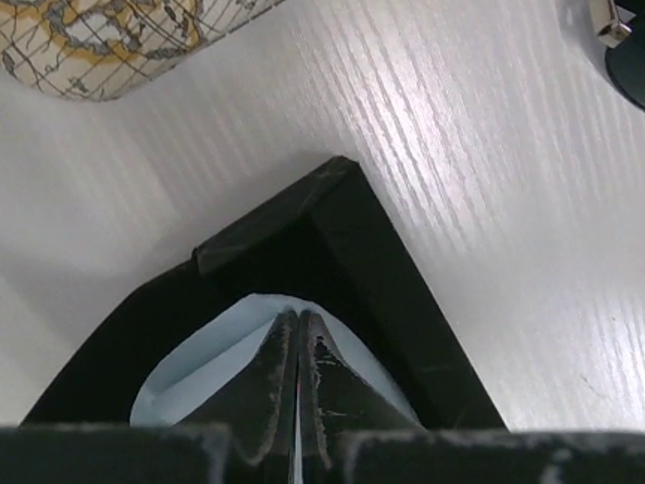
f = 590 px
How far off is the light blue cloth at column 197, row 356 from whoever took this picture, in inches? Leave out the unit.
6.3
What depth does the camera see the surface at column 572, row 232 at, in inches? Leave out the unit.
8.2
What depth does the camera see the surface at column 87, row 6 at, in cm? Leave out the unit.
11.6
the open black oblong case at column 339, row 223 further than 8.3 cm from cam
Yep
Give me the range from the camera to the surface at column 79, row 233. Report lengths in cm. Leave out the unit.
16.3
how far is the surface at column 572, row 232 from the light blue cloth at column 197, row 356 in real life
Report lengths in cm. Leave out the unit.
13.7
